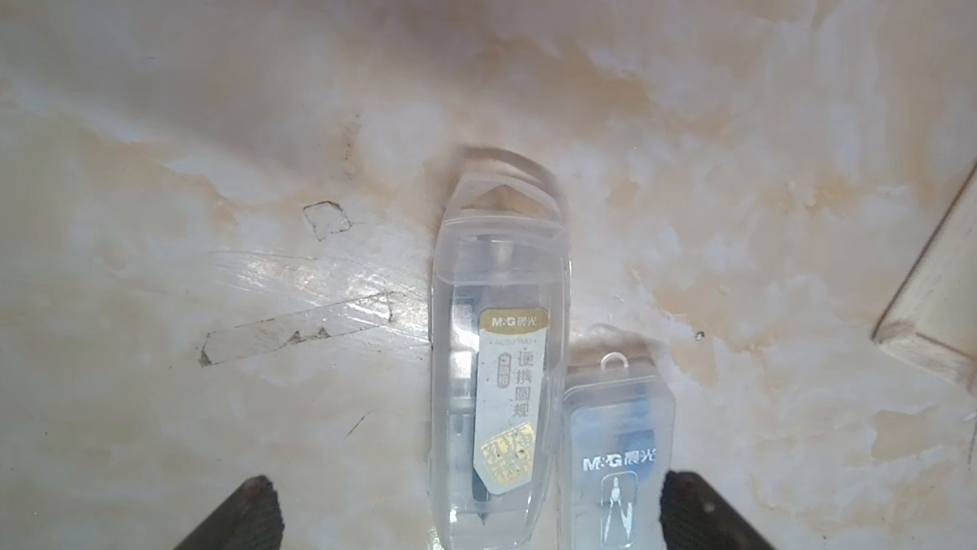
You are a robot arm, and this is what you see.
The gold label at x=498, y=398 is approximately 2.2 centimetres in width.
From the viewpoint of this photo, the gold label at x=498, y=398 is 16.2 centimetres away.
